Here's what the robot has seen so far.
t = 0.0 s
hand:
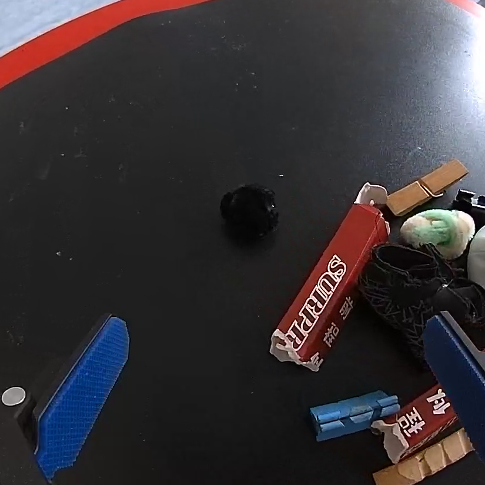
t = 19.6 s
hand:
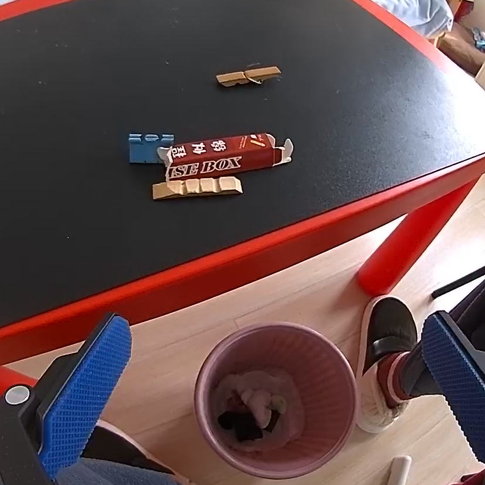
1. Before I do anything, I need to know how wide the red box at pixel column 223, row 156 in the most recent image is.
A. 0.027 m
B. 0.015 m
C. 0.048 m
A. 0.027 m
